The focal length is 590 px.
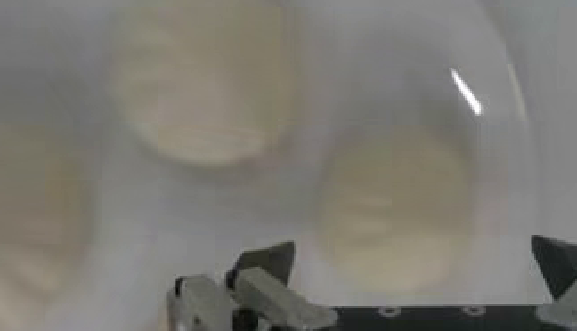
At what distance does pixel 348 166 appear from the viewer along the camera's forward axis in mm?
284

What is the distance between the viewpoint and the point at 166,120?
26.2cm

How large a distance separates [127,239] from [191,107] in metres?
0.061

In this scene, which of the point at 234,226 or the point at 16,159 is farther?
the point at 234,226

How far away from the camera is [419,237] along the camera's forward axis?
0.294 m

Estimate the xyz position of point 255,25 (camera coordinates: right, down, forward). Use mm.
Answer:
(-14, -63, 268)

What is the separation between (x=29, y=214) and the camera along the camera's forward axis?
9.89 inches

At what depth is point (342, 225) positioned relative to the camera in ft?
0.936

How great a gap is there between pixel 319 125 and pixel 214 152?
0.050 metres

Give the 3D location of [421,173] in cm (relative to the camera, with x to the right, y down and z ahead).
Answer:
(6.7, 0.4, 29.1)

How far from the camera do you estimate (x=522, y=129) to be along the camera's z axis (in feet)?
0.937

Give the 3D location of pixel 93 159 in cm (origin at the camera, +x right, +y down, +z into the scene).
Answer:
(-7.8, -0.3, 25.6)

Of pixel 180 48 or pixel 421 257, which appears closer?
pixel 180 48

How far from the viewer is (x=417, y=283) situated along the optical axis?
0.968ft

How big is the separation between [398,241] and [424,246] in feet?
0.049

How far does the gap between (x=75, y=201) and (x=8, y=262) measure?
0.032m

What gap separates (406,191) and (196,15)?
0.130 m

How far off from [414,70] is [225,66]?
91 mm

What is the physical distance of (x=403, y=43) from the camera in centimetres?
28.1

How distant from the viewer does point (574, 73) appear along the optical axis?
32.0cm

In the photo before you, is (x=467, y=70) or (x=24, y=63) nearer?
(x=24, y=63)
